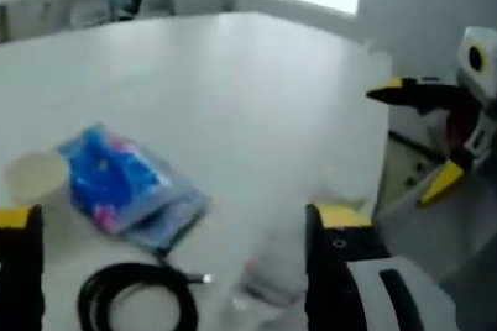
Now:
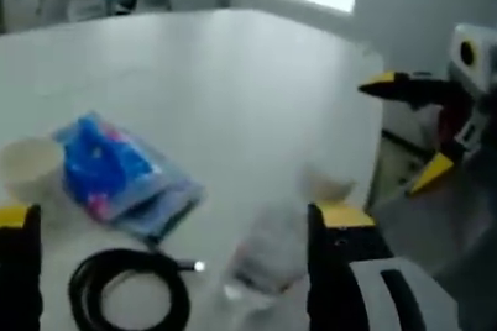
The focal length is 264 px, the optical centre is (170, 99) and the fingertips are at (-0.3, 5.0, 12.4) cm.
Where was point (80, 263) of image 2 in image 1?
[89, 277]
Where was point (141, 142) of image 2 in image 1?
[147, 153]
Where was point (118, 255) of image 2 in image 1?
[127, 268]
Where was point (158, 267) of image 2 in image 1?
[167, 280]
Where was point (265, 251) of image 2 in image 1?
[273, 263]
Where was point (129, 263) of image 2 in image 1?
[138, 276]
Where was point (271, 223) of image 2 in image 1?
[279, 235]
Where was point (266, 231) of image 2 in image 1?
[275, 243]
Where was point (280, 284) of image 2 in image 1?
[289, 296]
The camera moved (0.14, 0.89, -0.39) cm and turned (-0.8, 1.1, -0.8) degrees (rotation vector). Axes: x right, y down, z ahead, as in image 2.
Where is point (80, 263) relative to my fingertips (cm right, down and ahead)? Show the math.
In image 1: (89, 277)
Lens distortion: too large to triangulate
Depth: about 19.6 cm
Right of the camera: about -8.2 cm
Down from the camera: about 15.0 cm
From the fingertips = (right, down, depth) - fingertips = (-8.2, 15.0, 19.6) - (-0.3, 5.0, 12.4) = (-7.9, 10.0, 7.2) cm
Would the fingertips close on that exact spot? no
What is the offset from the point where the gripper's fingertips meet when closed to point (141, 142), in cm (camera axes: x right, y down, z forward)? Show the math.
In image 1: (147, 153)
Lens distortion: small
With the camera's turn undone = (147, 153) rotated by (0.8, -1.1, 0.8) degrees = (141, 149)
Shift in y = 149 - 142 = 7 px, too small to triangulate
Depth: about 37.8 cm
Right of the camera: about -4.2 cm
Down from the camera: about 6.3 cm
From the fingertips = (right, down, depth) - fingertips = (-4.2, 6.3, 37.8) - (-0.3, 5.0, 12.4) = (-3.9, 1.3, 25.4) cm
Would the fingertips close on that exact spot? no
